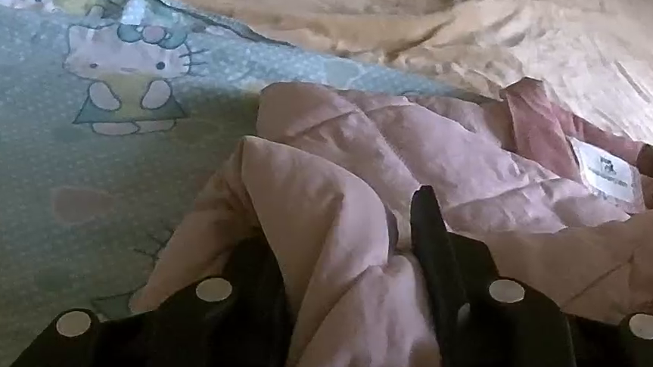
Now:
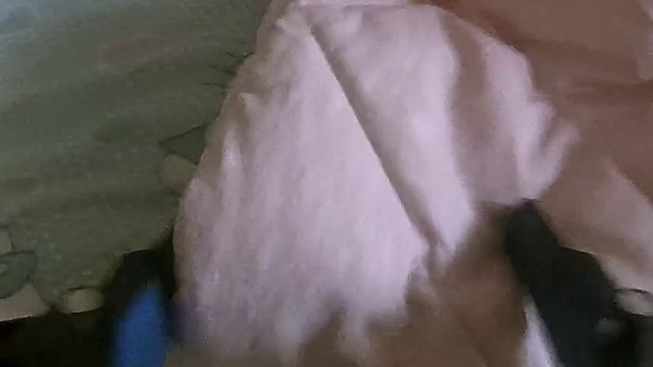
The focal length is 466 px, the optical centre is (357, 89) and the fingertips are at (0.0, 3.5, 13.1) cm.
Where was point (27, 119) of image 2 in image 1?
out of view
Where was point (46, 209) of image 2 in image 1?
out of view
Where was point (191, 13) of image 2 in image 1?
[140, 175]
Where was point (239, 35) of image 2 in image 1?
[179, 208]
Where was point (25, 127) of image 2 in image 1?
out of view
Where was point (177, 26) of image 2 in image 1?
[125, 187]
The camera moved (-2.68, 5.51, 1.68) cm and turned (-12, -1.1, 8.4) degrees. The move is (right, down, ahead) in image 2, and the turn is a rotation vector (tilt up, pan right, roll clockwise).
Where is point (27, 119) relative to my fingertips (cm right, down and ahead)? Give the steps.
In image 1: out of view, so can't triangulate
Estimated depth ≈ 17.1 cm
Right of the camera ≈ -14.8 cm
Down from the camera ≈ 1.4 cm
From the fingertips = (right, down, depth) - fingertips = (-14.8, 1.4, 17.1) - (0.0, 3.5, 13.1) = (-14.8, -2.1, 4.0) cm
Is that point where the fingertips would close? no
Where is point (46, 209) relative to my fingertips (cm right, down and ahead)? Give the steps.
In image 1: out of view, so can't triangulate
Estimated depth ≈ 14.9 cm
Right of the camera ≈ -12.2 cm
Down from the camera ≈ 4.7 cm
From the fingertips = (right, down, depth) - fingertips = (-12.2, 4.7, 14.9) - (0.0, 3.5, 13.1) = (-12.2, 1.2, 1.8) cm
Is that point where the fingertips would close? no
